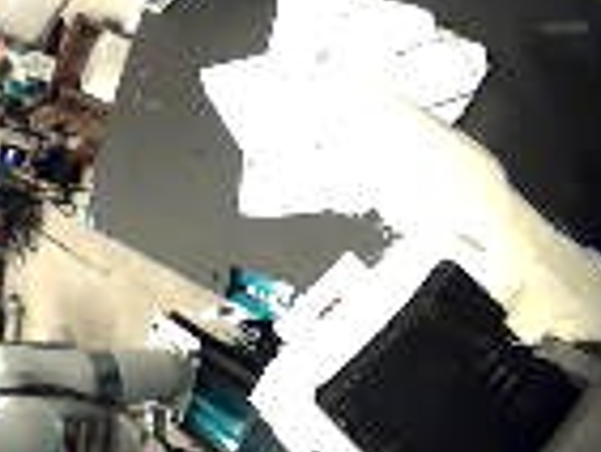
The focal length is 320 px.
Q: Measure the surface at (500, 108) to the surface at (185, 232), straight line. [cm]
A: Approx. 42.8 cm.
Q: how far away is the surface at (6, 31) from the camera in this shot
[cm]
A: Approx. 124.8 cm.
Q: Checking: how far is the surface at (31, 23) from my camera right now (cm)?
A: Approx. 117.5 cm.
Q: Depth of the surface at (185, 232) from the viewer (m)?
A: Approx. 0.474 m.
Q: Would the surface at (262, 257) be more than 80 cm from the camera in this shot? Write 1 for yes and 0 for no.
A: 0
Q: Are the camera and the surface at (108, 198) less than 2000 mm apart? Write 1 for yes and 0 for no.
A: 1
